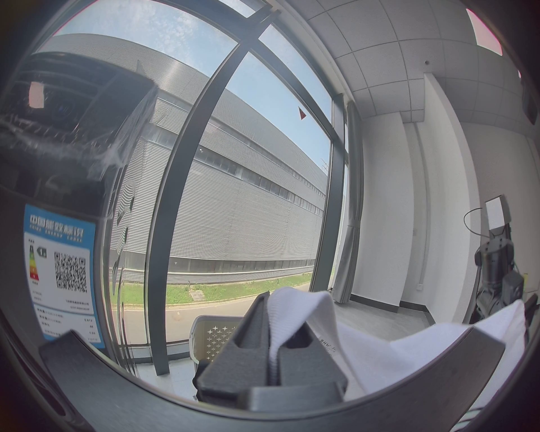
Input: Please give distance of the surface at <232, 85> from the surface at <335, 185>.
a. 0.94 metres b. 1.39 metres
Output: b.
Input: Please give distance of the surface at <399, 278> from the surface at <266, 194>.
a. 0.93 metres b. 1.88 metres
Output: b.
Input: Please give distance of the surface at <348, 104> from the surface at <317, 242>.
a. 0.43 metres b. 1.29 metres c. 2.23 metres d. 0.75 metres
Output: c.
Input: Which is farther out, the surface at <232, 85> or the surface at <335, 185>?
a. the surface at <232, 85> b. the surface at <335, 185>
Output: b.
